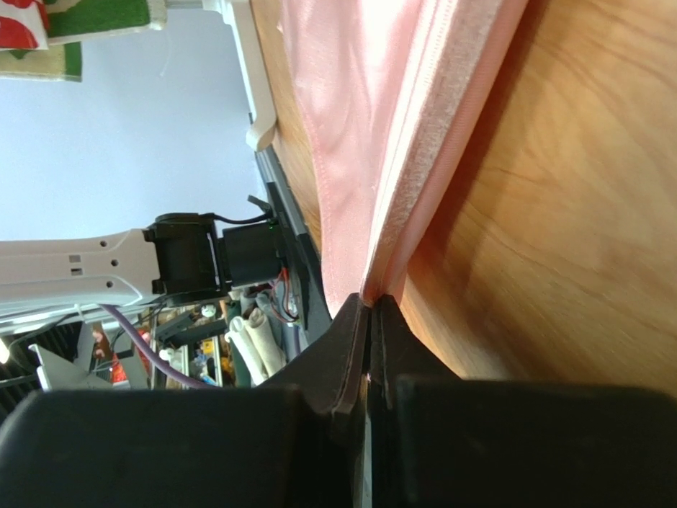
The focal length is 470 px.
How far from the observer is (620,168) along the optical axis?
6.8cm

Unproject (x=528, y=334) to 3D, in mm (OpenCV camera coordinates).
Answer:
(42, 18, 101)

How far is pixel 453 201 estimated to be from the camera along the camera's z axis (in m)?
0.13

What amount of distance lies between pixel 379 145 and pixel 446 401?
0.448ft

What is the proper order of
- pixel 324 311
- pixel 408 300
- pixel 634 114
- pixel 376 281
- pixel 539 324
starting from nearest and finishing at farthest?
1. pixel 634 114
2. pixel 539 324
3. pixel 376 281
4. pixel 408 300
5. pixel 324 311

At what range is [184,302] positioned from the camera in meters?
0.45

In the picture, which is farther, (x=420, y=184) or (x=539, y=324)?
(x=420, y=184)

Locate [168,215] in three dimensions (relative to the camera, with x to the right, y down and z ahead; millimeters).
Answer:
(-164, -37, 459)

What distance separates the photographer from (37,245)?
1.207ft

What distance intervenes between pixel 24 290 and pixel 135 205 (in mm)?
420

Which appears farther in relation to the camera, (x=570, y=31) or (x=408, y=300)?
(x=408, y=300)

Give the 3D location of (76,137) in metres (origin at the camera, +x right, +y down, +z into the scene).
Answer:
(-0.371, -0.166, 0.681)

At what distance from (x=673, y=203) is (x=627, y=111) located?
15 millimetres

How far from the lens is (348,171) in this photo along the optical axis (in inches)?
8.18

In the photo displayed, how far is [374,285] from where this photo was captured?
0.469ft

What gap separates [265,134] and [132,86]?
1.138 feet

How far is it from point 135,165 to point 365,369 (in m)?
0.72

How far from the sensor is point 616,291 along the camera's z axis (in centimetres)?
7.3

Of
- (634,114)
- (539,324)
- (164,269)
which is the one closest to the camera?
(634,114)

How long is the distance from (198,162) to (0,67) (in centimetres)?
34.2

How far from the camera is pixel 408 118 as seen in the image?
0.11 meters

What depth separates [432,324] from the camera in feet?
0.51
